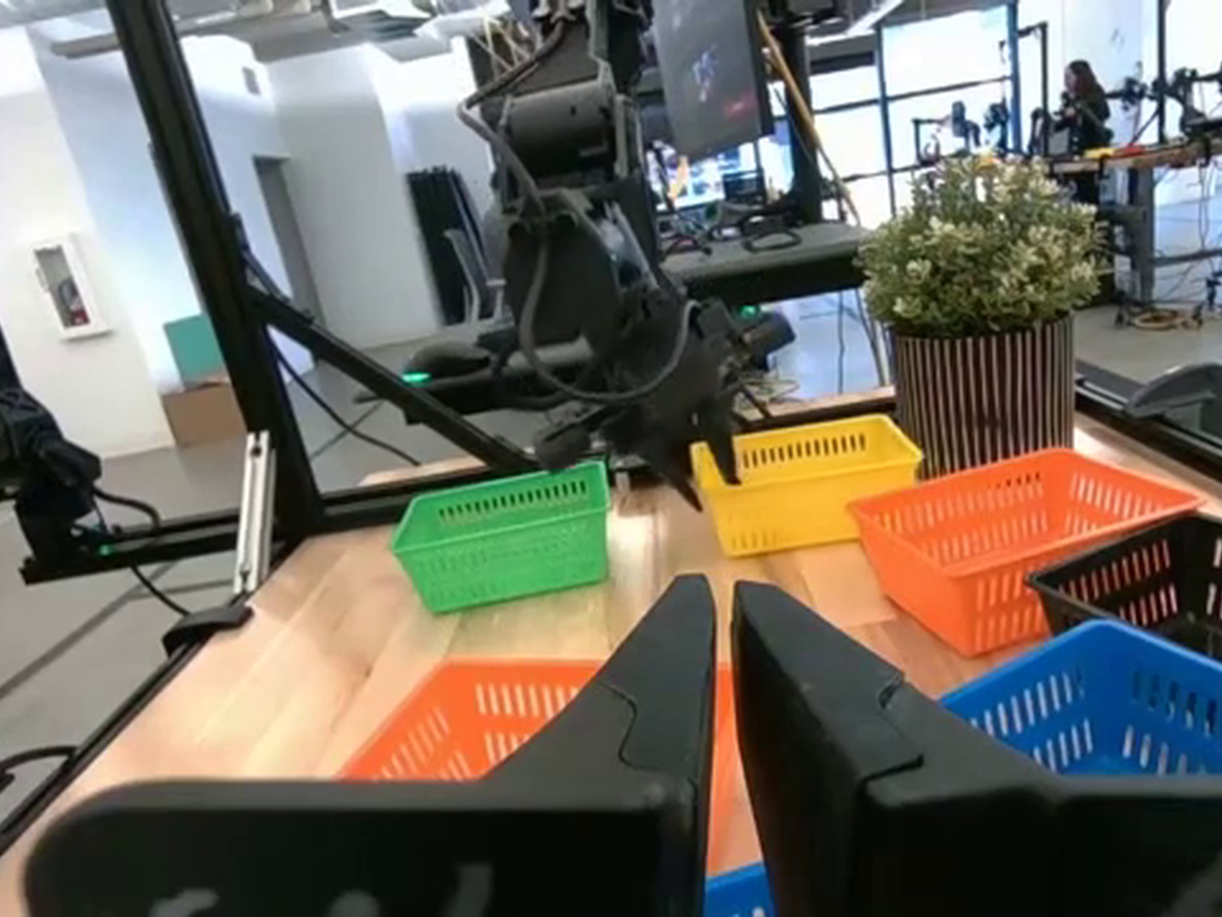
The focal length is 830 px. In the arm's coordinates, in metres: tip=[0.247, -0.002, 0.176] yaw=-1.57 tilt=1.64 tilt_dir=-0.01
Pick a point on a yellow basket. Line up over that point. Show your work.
Yellow basket: pixel (790, 510)
Going straight down, the gripper lands: below the picture
Error right in the picture: about 0.051 m
Error up in the picture: about 0.417 m
Picture right, in the arm's axes = (cos(yaw), sin(yaw)) = (cos(-1.57), sin(-1.57)) = (0.001, -1.000)
Picture up, in the arm's axes = (-sin(yaw), cos(yaw)) = (1.000, 0.001)
Move = error right * picture right + error up * picture up = 0.051 * (0.001, -1.000) + 0.417 * (1.000, 0.001) = (0.417, -0.051) m
Goal = tip + move = (0.247, -0.002) + (0.417, -0.051) = (0.664, -0.053) m
Length of the move = sqrt(0.417^2 + (-0.051)^2) = 0.420 m
Lined up before the move (within 0.02 m)? 0.420 >= 0.02, so no
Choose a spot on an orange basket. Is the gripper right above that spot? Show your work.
Orange basket: pixel (966, 533)
Going straight down, the gripper lands: below the picture
Error right in the picture: about 0.149 m
Error up in the picture: about 0.366 m
Picture right, in the arm's axes = (cos(yaw), sin(yaw)) = (cos(-1.57), sin(-1.57)) = (0.001, -1.000)
Picture up, in the arm's axes = (-sin(yaw), cos(yaw)) = (1.000, 0.001)
Move = error right * picture right + error up * picture up = 0.149 * (0.001, -1.000) + 0.366 * (1.000, 0.001) = (0.366, -0.149) m
Goal = tip + move = (0.247, -0.002) + (0.366, -0.149) = (0.613, -0.151) m
Length of the move = sqrt(0.366^2 + (-0.149)^2) = 0.395 m
Lined up (within 0.02 m)? 0.395 >= 0.02, so no
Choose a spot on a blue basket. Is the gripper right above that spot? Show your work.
Blue basket: pixel (1111, 704)
Going straight down, the gripper lands: below the picture
Error right in the picture: about 0.142 m
Error up in the picture: about 0.184 m
Picture right, in the arm's axes = (cos(yaw), sin(yaw)) = (cos(-1.57), sin(-1.57)) = (0.001, -1.000)
Picture up, in the arm's axes = (-sin(yaw), cos(yaw)) = (1.000, 0.001)
Move = error right * picture right + error up * picture up = 0.142 * (0.001, -1.000) + 0.184 * (1.000, 0.001) = (0.184, -0.142) m
Goal = tip + move = (0.247, -0.002) + (0.184, -0.142) = (0.431, -0.144) m
Length of the move = sqrt(0.184^2 + (-0.142)^2) = 0.232 m
Lined up (within 0.02 m)? 0.232 >= 0.02, so no
